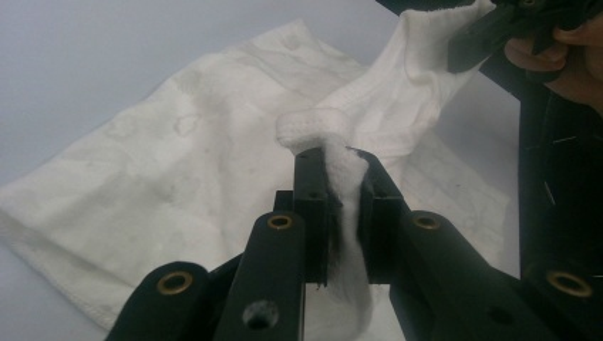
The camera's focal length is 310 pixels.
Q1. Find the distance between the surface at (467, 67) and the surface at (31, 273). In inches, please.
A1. Approx. 9.6 in

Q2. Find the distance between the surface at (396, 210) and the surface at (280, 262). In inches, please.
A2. Approx. 1.4 in

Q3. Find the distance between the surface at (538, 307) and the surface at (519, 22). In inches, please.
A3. Approx. 7.1 in

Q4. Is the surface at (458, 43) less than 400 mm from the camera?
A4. Yes

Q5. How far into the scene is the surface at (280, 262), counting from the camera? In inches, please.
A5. Approx. 2.4 in

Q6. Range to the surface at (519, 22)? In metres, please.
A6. Approx. 0.173 m

